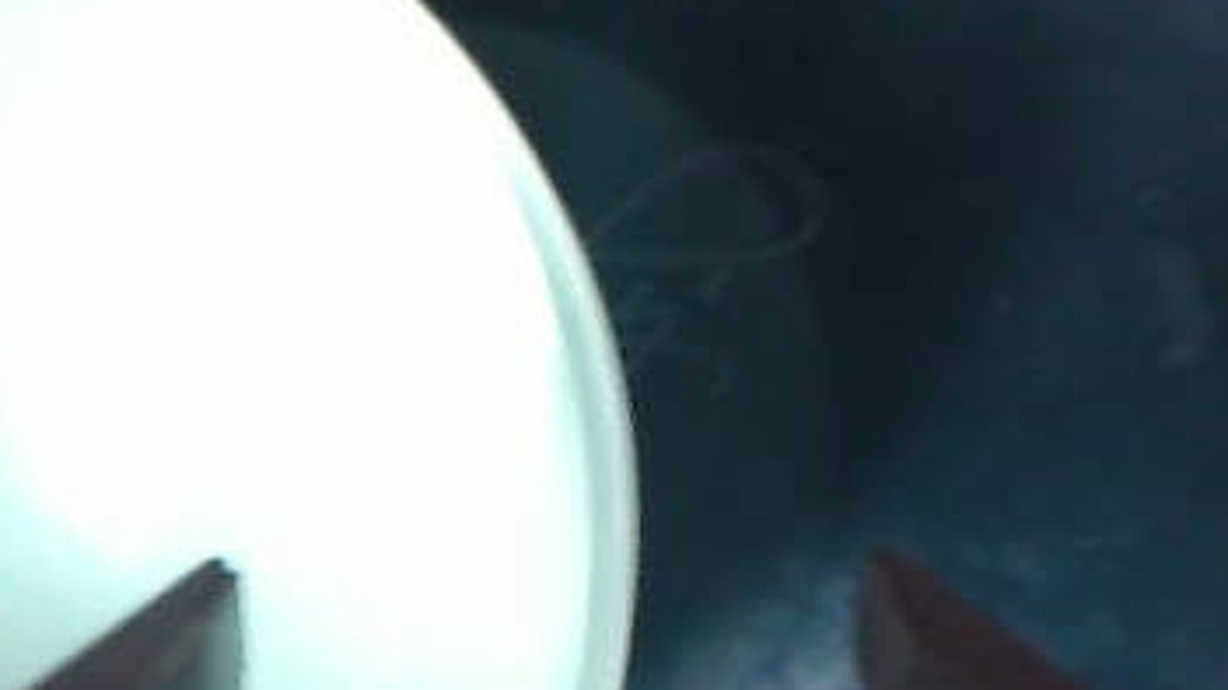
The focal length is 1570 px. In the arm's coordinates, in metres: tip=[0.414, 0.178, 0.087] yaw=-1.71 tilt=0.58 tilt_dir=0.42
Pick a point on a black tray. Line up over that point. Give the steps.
Black tray: at (1068, 96)
Going straight down, the gripper lands at: (567, 604)
Error right in the image ≈ 0.040 m
Error up in the image ≈ 0.048 m
Image right, in the arm's axes = (cos(yaw), sin(yaw)) = (cos(-1.71), sin(-1.71)) = (-0.139, -0.990)
Image up, in the arm's axes = (-sin(yaw), cos(yaw)) = (0.990, -0.139)
Move = error right × image right + error up × image up = 0.040 × (-0.139, -0.990) + 0.048 × (0.990, -0.139) = (0.042, -0.046) m
Target = tip + move = (0.414, 0.178) + (0.042, -0.046) = (0.456, 0.132) m
Length of the move = √(0.042² + (-0.046)²) = 0.062 m
Already lined up (within 0.02 m)? 0.062 ≥ 0.02, so no
